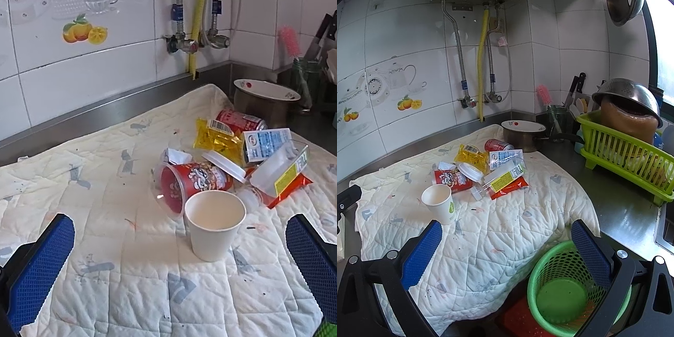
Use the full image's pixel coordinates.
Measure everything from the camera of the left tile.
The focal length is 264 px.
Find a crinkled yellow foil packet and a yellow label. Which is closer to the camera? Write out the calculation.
Crinkled yellow foil packet: at (216, 138), depth ≈ 47.0 cm
Yellow label: at (286, 179), depth ≈ 41.7 cm
Comparison: 41.7 < 47.0
Answer: yellow label
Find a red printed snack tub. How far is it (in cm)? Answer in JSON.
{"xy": [194, 185], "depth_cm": 38.4}
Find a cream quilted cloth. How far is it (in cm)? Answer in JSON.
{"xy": [100, 208], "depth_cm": 42.3}
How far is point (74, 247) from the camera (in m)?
0.350
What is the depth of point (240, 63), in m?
0.809
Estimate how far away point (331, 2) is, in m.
0.699
